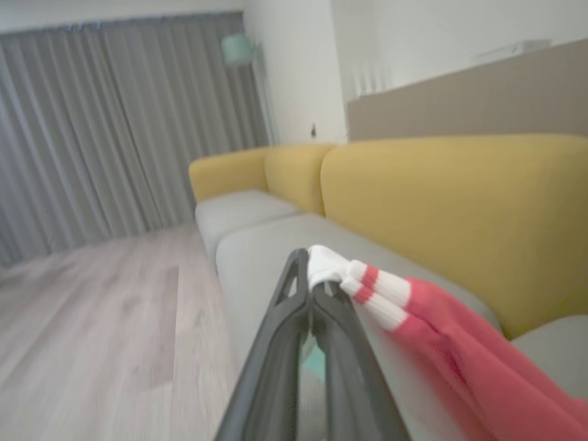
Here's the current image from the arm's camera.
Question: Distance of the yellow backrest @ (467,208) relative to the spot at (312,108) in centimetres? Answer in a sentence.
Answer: The distance from the spot at (312,108) to the yellow backrest @ (467,208) is 170 cm.

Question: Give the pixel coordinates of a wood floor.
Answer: (70,318)

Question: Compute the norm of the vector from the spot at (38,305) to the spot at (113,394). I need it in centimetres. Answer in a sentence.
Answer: The spot at (113,394) lies at a distance from the spot at (38,305) of about 132 cm.

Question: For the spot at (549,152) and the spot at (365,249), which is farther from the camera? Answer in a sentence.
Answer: Out of the spot at (549,152) and the spot at (365,249), the one further from the camera is the spot at (365,249).

